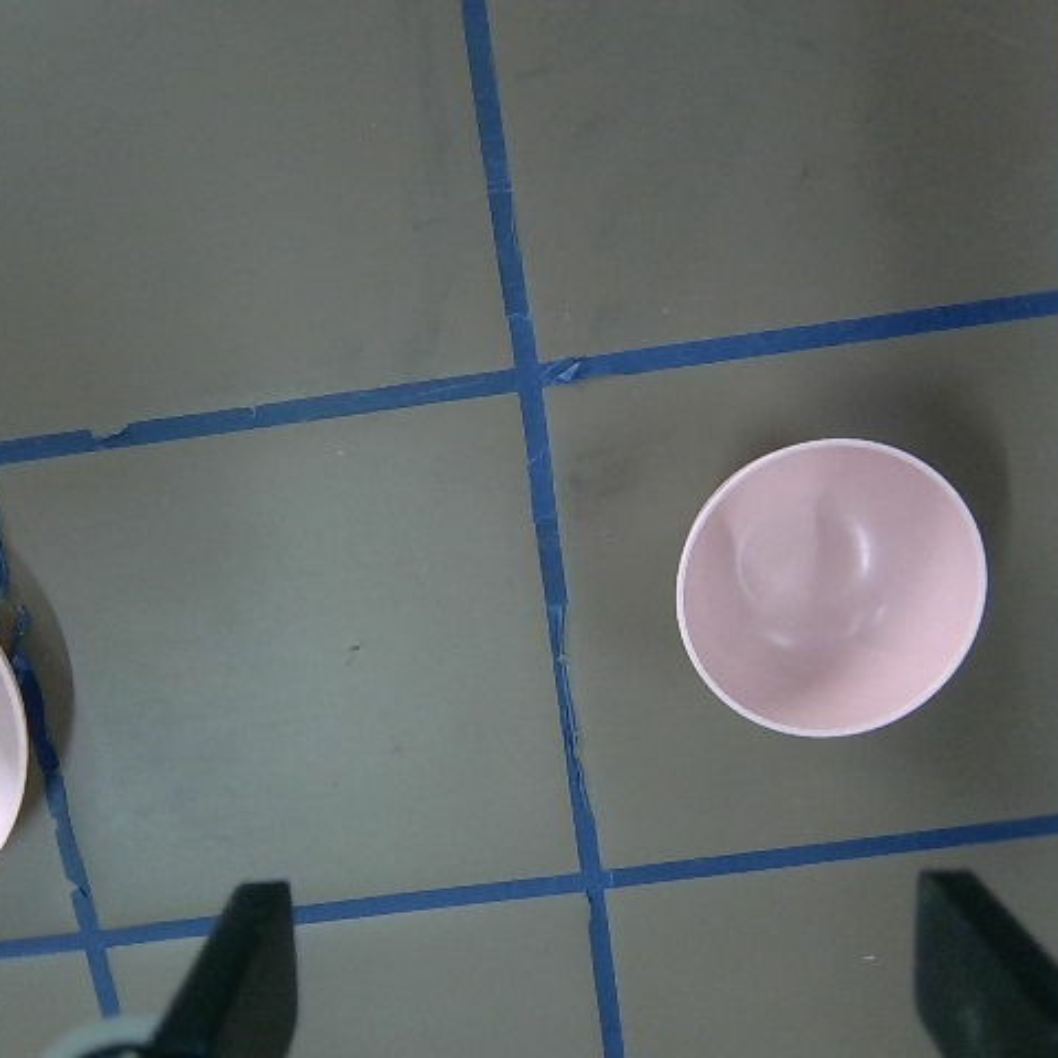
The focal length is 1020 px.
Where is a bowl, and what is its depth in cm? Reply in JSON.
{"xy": [834, 567], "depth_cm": 44.2}
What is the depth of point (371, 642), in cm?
45.7
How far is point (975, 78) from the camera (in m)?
0.402
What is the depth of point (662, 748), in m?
0.468
